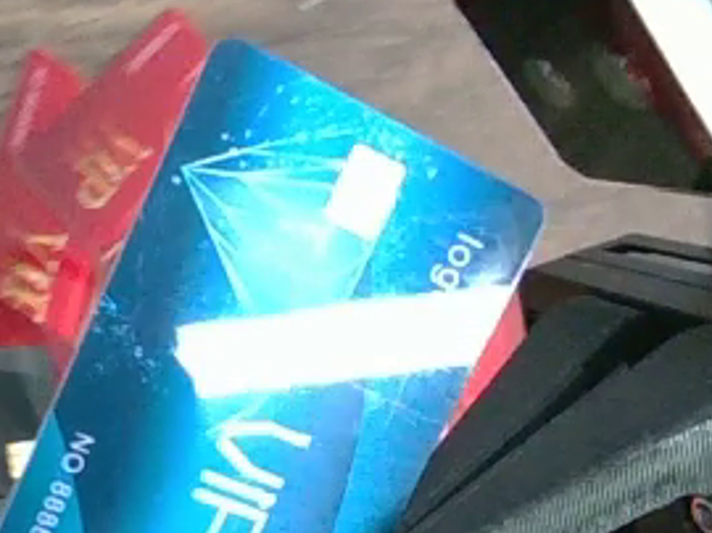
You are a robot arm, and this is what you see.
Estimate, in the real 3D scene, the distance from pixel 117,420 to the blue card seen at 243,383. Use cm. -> 1.7
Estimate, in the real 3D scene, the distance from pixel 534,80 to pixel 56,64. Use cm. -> 15.3
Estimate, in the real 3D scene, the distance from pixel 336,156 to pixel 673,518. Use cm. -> 7.1
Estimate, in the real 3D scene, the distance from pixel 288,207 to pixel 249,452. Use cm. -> 3.3
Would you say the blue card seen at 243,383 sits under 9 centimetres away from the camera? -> no
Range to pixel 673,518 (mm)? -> 154
